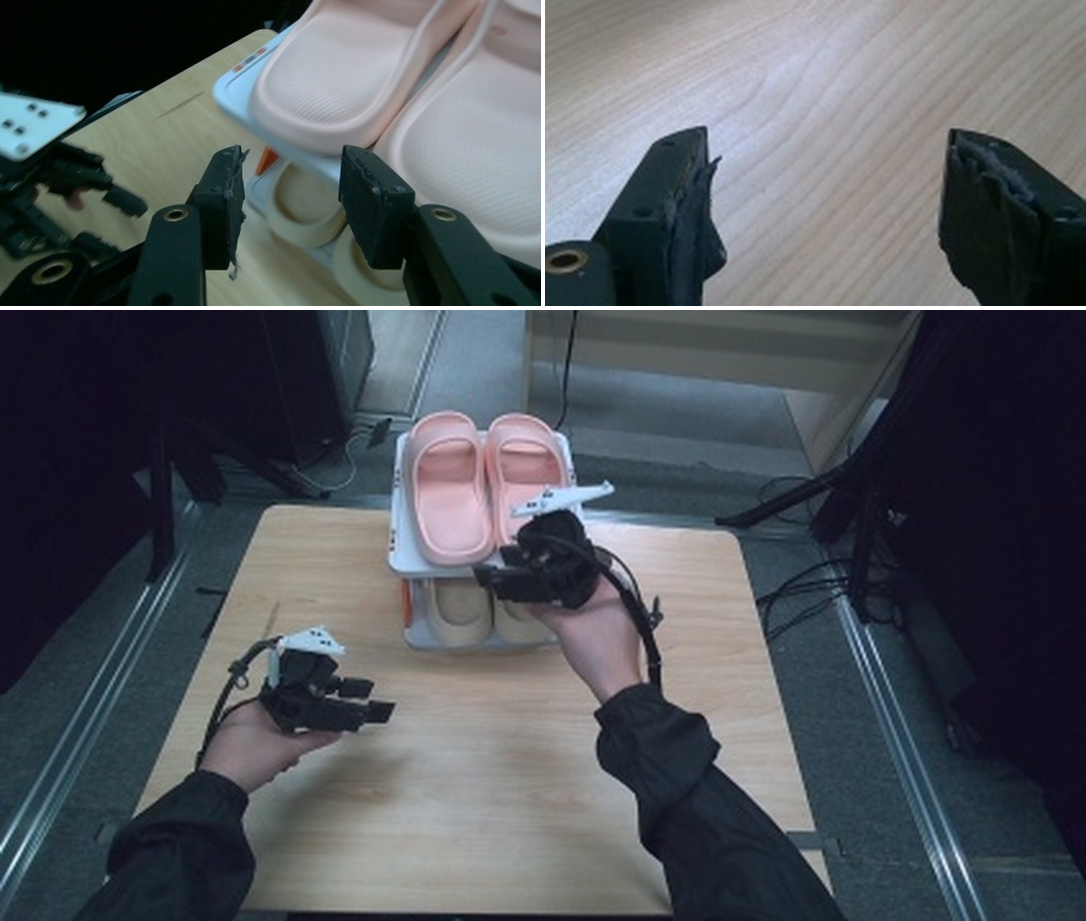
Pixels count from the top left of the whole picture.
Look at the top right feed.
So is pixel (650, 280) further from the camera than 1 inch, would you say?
yes
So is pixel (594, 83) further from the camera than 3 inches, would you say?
yes
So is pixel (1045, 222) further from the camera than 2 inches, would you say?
yes
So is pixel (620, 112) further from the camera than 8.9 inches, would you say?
no
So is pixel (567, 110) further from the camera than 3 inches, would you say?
yes
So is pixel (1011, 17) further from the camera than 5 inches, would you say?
yes
